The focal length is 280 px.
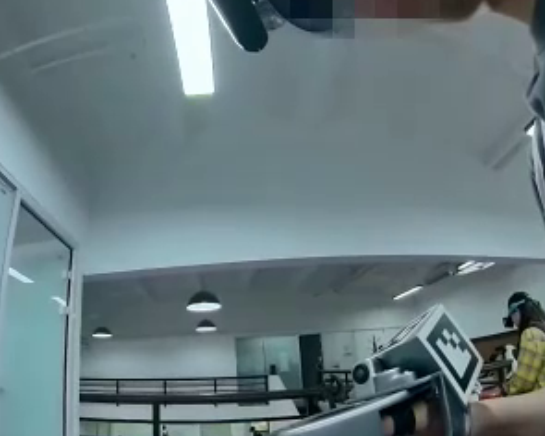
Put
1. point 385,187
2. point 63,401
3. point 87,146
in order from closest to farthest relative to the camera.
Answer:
point 63,401
point 87,146
point 385,187

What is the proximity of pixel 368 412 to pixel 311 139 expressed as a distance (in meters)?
3.507

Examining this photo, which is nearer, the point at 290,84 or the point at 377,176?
the point at 290,84

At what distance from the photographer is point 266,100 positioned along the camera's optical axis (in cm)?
304.7

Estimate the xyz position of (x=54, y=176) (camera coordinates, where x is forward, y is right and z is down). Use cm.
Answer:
(190.7, -172.5, -47.6)

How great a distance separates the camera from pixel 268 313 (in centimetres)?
506.7

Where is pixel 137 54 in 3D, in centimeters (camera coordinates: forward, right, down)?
(220.2, -99.1, -147.7)

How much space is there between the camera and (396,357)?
0.244 metres

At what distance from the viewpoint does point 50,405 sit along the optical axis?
4.200 feet

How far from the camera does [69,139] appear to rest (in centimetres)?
231.9

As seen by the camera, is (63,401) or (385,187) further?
(385,187)

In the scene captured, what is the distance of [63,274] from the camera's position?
6.333 feet

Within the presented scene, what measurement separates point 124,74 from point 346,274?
469.2 centimetres

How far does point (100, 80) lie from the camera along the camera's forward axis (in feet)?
7.280

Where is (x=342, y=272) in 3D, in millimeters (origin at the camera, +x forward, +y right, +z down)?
(5465, 1324, 956)

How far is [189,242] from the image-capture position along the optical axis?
2.587 m

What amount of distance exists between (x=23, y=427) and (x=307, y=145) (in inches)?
149.47

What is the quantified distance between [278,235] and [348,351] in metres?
3.606

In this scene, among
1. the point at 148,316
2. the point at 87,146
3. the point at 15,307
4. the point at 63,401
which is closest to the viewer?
the point at 15,307

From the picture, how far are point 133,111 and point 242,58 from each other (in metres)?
1.134

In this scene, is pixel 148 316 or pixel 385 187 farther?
pixel 148 316

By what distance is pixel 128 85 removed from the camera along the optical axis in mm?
2380

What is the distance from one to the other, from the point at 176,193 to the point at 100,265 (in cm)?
108.0
